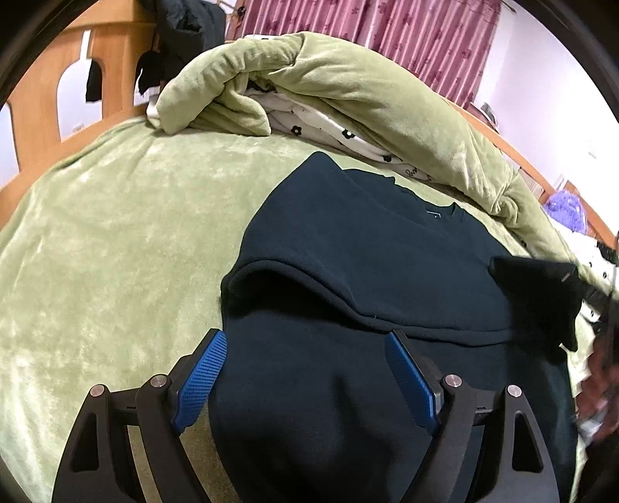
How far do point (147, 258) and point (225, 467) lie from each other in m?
0.18

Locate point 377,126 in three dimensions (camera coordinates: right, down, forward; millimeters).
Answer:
(140, -282, 393)

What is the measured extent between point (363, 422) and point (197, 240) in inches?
7.98

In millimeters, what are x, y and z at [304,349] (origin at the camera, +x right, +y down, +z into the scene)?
(-1, 51, 145)

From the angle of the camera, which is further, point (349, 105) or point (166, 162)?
point (349, 105)

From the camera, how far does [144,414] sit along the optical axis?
0.05m

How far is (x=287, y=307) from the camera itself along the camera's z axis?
0.539 feet

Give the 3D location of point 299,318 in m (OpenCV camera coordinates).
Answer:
(-0.004, 0.033, 0.161)

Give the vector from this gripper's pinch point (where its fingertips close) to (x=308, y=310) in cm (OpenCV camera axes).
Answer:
(0.2, -0.6, 3.6)

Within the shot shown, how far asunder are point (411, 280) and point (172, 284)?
22.1cm

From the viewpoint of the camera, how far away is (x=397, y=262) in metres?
0.24

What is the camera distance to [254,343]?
145 millimetres

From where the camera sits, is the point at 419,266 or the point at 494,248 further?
the point at 494,248

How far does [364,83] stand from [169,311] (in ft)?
1.56

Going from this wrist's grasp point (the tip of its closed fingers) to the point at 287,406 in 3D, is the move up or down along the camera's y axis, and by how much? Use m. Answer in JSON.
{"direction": "down", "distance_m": 0.041}

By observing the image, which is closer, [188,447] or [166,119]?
[188,447]

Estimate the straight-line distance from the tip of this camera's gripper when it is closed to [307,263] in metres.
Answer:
0.04

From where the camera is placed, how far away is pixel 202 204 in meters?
0.25

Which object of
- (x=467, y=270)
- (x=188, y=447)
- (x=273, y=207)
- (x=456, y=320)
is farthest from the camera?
(x=467, y=270)

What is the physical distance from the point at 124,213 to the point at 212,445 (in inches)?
9.95

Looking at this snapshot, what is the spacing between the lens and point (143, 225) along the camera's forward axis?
20.7 cm

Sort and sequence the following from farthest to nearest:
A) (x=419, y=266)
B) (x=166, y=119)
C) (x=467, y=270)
(x=166, y=119), (x=467, y=270), (x=419, y=266)

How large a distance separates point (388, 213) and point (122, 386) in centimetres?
34.2

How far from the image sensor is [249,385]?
0.12 m

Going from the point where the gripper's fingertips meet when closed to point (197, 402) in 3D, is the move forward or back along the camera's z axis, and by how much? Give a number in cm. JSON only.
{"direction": "back", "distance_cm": 5.6}

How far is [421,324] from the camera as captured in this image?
0.621 feet

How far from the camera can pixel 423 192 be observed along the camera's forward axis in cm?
43.8
